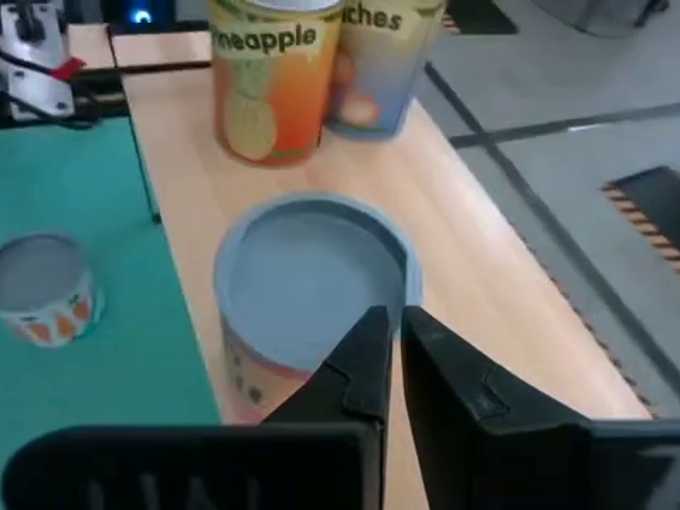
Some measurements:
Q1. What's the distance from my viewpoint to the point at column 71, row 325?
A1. Around 33 cm.

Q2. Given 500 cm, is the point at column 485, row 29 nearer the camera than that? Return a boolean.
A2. True

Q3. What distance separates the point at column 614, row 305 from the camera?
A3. Around 149 cm.

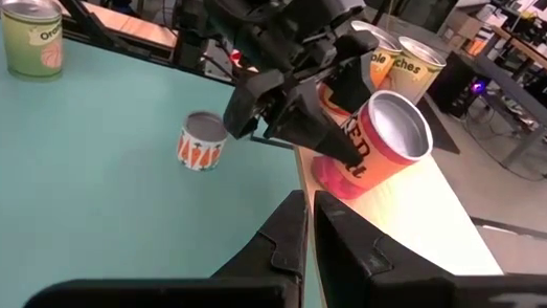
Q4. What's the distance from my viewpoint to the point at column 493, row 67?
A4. Around 309 cm.

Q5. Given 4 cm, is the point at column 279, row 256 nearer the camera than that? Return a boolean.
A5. False

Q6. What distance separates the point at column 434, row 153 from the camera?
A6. Around 255 cm.

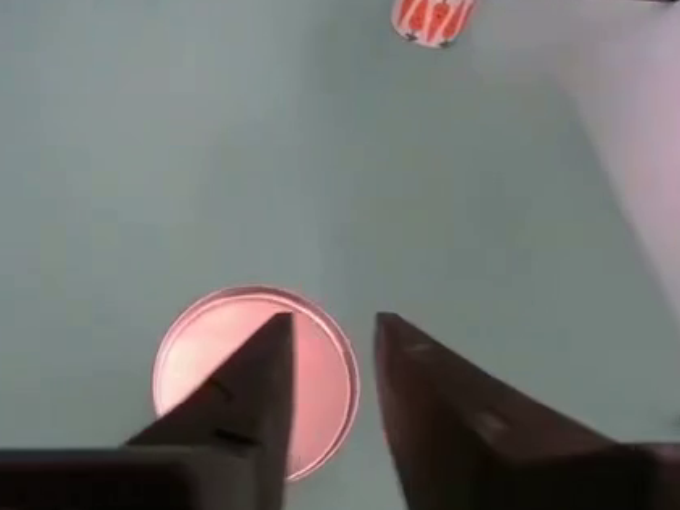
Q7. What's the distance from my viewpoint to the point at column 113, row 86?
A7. Around 34 cm.

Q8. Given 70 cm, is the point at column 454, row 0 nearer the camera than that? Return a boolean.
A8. True

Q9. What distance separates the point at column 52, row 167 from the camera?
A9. Around 30 cm.

